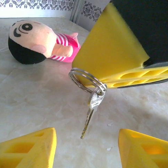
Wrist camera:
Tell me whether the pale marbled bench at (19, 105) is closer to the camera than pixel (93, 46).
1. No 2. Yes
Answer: 1. No
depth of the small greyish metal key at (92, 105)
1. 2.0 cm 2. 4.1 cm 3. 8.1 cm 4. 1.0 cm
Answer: 3. 8.1 cm
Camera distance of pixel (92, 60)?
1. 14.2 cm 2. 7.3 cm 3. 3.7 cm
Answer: 2. 7.3 cm
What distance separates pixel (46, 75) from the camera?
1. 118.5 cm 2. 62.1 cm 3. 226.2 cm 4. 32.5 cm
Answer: 4. 32.5 cm
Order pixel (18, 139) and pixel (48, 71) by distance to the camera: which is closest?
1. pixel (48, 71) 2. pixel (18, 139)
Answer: 2. pixel (18, 139)
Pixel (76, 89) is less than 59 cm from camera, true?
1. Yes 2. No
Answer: 1. Yes
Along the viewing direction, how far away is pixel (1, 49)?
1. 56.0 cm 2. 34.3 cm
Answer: 2. 34.3 cm
